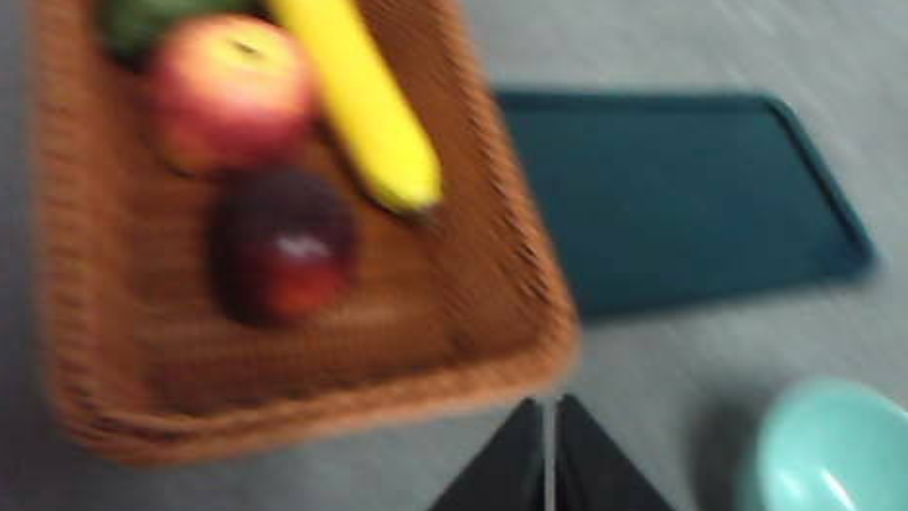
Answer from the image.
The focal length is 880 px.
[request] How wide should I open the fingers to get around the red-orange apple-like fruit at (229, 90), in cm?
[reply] 6.9 cm
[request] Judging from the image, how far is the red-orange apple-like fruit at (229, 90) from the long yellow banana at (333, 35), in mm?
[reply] 76 mm
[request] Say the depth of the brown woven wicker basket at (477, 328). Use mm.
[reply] 402 mm
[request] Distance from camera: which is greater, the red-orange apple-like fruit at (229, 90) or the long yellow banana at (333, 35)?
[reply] the long yellow banana
